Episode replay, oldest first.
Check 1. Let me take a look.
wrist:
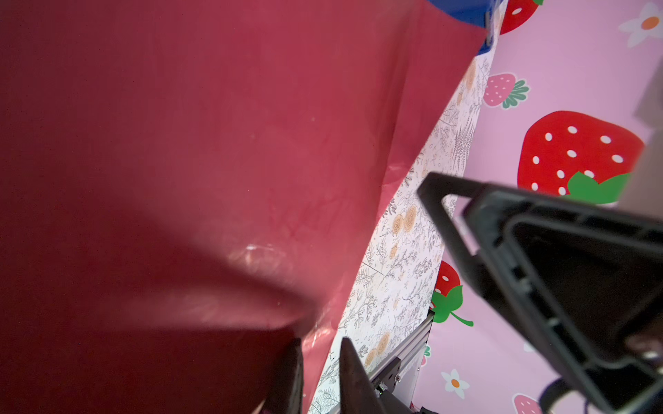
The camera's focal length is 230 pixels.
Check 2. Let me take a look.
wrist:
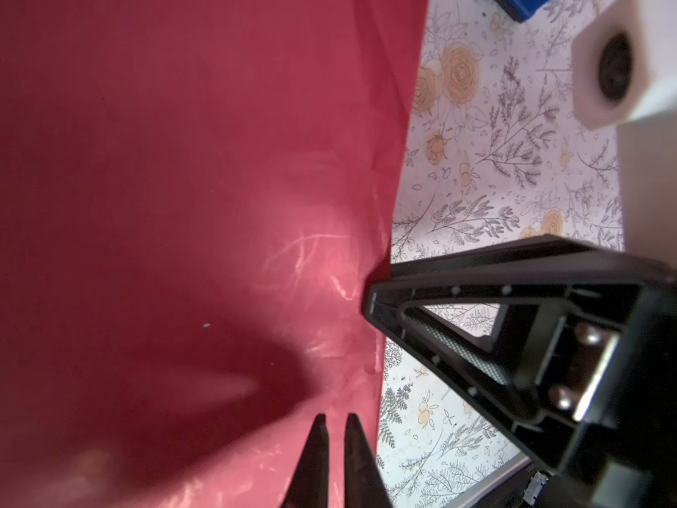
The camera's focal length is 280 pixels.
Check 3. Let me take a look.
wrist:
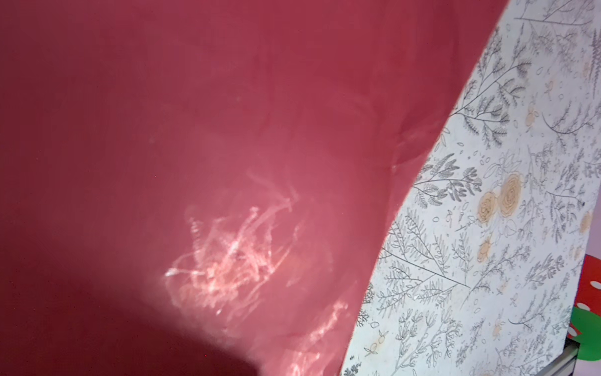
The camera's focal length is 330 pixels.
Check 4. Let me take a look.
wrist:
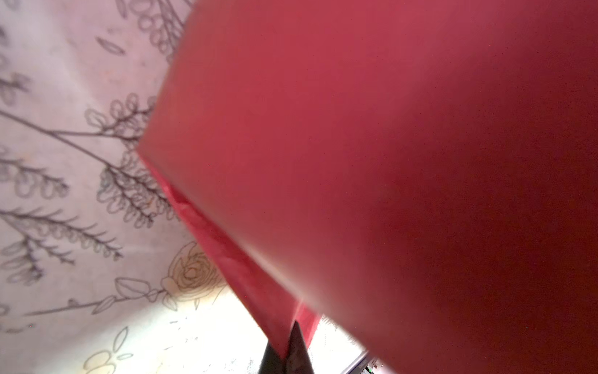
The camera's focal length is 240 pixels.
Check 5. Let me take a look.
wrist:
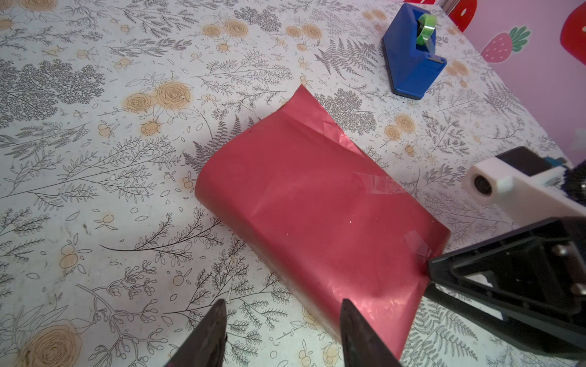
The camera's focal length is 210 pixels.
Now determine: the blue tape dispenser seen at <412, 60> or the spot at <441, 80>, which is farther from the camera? The spot at <441, 80>
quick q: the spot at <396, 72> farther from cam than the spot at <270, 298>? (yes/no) Yes
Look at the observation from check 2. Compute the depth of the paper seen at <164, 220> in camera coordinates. 2.8 in
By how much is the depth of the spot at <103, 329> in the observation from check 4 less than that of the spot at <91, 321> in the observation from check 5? 4.0 in
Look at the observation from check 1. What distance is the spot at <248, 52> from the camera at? 2.2 in
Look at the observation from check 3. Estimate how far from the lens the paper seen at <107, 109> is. 2.1 in
